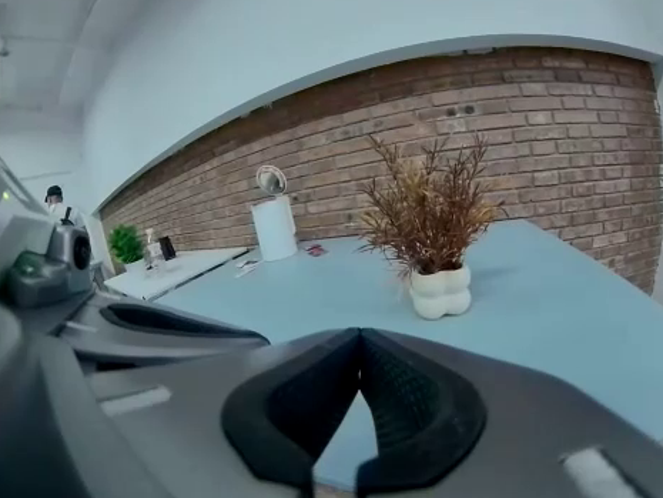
1. Judging by the image, how wide do you think the small white pot near (438, 294) is?
8.6 centimeters
2. What's the distance to the small white pot near (438, 294) from the camera position?
29.3 centimeters
3. Work out how far the plant near (432, 207) is from the camera's viewpoint.
25.3 centimeters
